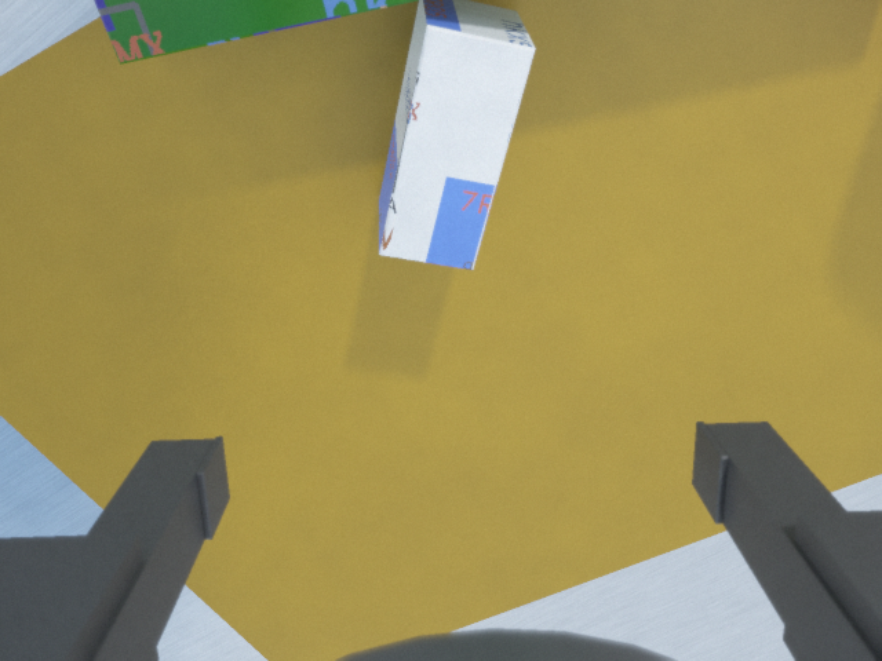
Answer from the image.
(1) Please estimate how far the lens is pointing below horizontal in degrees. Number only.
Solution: 55
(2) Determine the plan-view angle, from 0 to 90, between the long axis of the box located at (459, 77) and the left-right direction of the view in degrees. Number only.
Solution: 77
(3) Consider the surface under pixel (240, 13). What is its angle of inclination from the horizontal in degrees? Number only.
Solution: 0
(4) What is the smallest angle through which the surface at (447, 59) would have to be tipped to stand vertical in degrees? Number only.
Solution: 90
